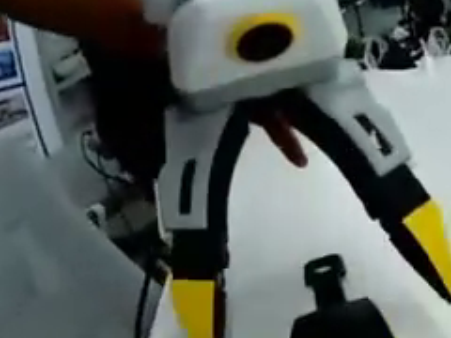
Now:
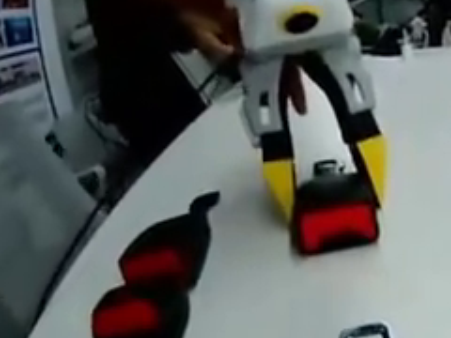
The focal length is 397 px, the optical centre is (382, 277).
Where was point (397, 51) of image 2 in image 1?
[409, 64]
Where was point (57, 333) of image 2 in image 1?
out of view
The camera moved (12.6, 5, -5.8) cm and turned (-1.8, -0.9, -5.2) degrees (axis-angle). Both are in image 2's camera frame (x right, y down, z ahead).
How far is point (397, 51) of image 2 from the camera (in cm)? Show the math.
In image 1: (409, 64)
Lens distortion: too large to triangulate
Depth ≈ 126.7 cm
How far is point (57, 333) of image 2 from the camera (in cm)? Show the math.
In image 1: out of view, so can't triangulate
Depth ≈ 20.3 cm
